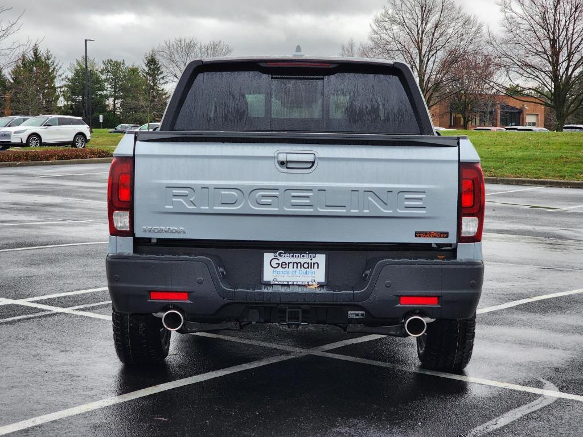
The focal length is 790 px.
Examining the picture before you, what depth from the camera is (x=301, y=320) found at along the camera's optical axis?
4.61 metres

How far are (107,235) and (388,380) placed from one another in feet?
26.6

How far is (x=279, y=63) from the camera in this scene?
5.34m

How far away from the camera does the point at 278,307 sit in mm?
4578

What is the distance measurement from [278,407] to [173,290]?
925 millimetres

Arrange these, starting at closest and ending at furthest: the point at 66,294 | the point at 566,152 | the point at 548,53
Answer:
the point at 66,294 → the point at 566,152 → the point at 548,53

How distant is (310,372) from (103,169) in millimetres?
24912

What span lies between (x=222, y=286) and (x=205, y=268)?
14cm

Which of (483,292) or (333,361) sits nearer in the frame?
(333,361)

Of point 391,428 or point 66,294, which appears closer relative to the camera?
point 391,428

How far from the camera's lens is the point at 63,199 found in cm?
1866

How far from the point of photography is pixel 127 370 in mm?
5387

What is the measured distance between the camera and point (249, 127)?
17.8 ft

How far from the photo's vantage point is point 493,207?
18.4 metres

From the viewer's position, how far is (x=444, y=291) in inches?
178

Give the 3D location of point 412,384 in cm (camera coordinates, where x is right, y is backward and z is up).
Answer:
(79, -513, -108)

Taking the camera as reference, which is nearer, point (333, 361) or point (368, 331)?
point (368, 331)

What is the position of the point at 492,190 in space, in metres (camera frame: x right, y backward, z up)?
(6.01, -23.62, 0.84)

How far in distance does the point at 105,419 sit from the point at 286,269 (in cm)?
132

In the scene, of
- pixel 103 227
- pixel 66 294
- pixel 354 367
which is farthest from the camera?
pixel 103 227

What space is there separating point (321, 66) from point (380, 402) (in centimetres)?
224

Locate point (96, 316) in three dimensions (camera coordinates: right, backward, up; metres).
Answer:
(-1.75, -7.05, -0.87)

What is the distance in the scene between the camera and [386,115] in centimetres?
538
